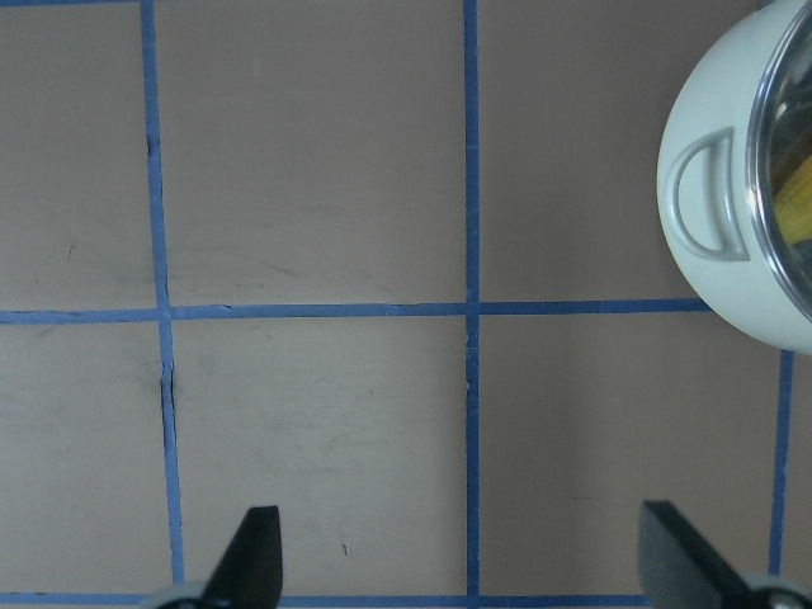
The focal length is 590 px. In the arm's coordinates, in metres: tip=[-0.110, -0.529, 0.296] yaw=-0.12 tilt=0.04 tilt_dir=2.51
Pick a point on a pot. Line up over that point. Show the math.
Pot: pixel (733, 178)
Spot straight below the gripper: (439, 349)
Error right in the image: about 0.153 m
Error up in the image: about 0.110 m
Image right, in the arm's axes = (cos(yaw), sin(yaw)) = (cos(-0.12), sin(-0.12)) = (0.993, -0.120)
Image up, in the arm's axes = (-sin(yaw), cos(yaw)) = (0.120, 0.993)
Move = error right * image right + error up * image up = 0.153 * (0.993, -0.120) + 0.110 * (0.120, 0.993) = (0.165, 0.091) m
New position = tip + move = (-0.110, -0.529) + (0.165, 0.091) = (0.055, -0.438) m
Distance to move = sqrt(0.165^2 + 0.091^2) = 0.188 m
Already lined up (within 0.02 m)? 0.188 >= 0.02, so no
